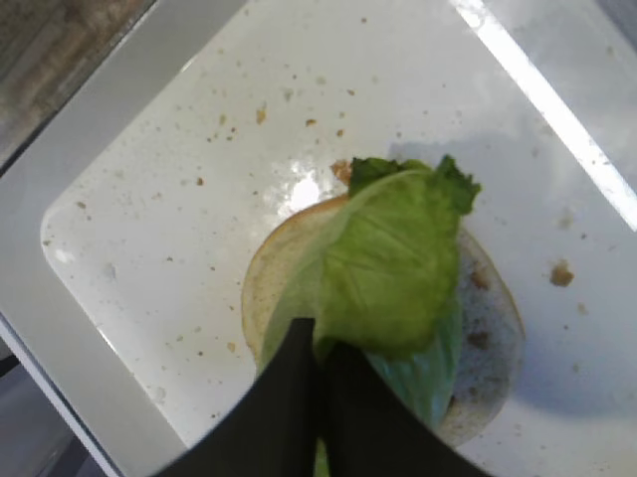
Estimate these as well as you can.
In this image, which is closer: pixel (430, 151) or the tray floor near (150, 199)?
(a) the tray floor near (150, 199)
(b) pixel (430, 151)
b
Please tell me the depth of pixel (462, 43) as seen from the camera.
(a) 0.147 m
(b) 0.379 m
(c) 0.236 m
a
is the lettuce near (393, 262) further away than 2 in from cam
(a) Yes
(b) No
a
